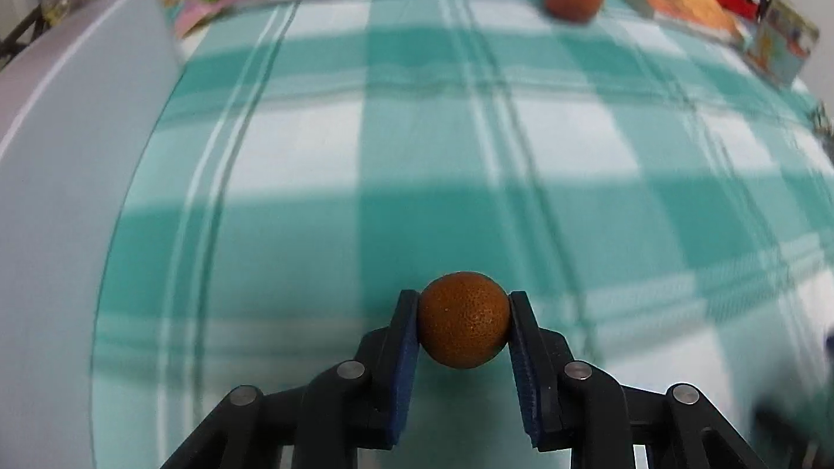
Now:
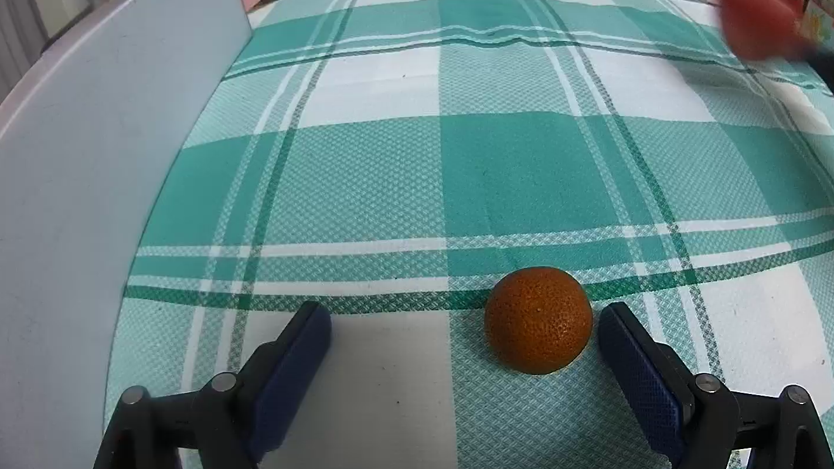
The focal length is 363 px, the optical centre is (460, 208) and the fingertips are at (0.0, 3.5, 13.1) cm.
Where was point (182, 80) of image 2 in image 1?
[114, 142]
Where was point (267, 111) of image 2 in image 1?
[197, 175]
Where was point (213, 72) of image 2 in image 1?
[144, 125]
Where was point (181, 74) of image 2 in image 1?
[113, 136]
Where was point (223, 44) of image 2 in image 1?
[152, 92]
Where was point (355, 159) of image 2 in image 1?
[279, 239]
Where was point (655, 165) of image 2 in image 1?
[569, 233]
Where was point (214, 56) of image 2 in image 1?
[144, 107]
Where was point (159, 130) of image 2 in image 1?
[98, 200]
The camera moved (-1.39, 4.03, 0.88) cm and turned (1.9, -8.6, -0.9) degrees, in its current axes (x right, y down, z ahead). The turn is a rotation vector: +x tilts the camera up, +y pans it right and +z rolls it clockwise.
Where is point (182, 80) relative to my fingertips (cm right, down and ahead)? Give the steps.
Same point in image 1: (114, 142)
Lens distortion: too large to triangulate
Depth by eye ≈ 17.0 cm
Right of the camera ≈ -17.8 cm
Down from the camera ≈ -8.2 cm
From the fingertips = (right, down, depth) − fingertips = (-17.8, -8.2, 17.0) − (0.0, 3.5, 13.1) = (-17.8, -11.7, 3.9) cm
Would the fingertips close on that exact spot? no
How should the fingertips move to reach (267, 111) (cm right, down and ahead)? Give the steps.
Same point in image 1: (197, 175)
Lens distortion: too large to triangulate
Depth by eye ≈ 18.8 cm
Right of the camera ≈ -11.5 cm
Down from the camera ≈ -5.8 cm
From the fingertips = (right, down, depth) − fingertips = (-11.5, -5.8, 18.8) − (0.0, 3.5, 13.1) = (-11.5, -9.3, 5.7) cm
Would the fingertips close on that exact spot? no
